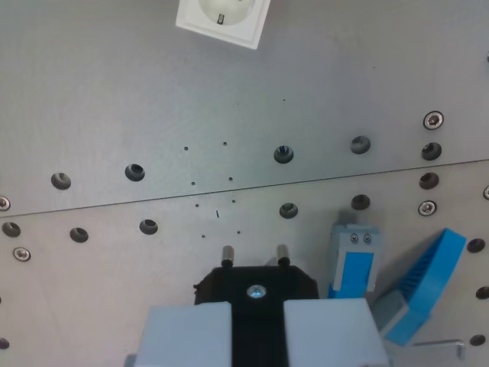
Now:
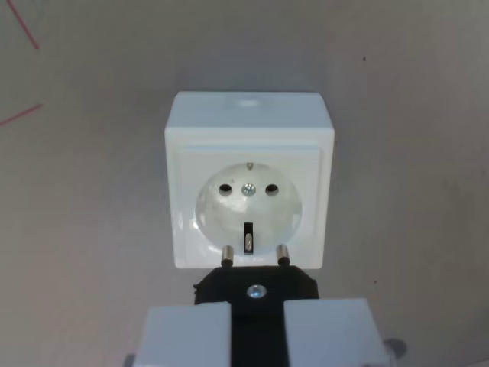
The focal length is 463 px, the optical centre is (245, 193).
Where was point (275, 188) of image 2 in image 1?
out of view
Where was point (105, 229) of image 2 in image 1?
[128, 14]
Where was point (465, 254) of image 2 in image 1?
[339, 95]
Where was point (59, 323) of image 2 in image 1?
[78, 76]
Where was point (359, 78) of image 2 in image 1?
out of view
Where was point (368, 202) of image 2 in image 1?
[291, 42]
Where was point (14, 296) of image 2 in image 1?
[55, 47]
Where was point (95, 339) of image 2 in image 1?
[98, 96]
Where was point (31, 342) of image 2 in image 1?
[54, 86]
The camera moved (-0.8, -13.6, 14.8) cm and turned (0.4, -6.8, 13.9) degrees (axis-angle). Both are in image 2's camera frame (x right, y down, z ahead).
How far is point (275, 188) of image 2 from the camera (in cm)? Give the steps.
In image 1: out of view, so can't triangulate
Depth by eye ≈ 19.2 cm
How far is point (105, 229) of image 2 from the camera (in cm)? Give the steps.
In image 1: (128, 14)
Lens distortion: small
Corrected for the turn = (128, 14) rotated by (-0.4, 6.8, -13.9) degrees = (147, 48)
Parallax in y = 48 - 229 = -181 px
Pixels from centre = 48 - 193 = -145 px
Depth = (focal length · move down - pixels from centre · move ahead) / parallax = (463 · (-13.6) - (-145) · 14.8) / (-181) = (-6296.8 - (-2146)) / (-181) = -4150.8 / (-181) = 22.9 cm
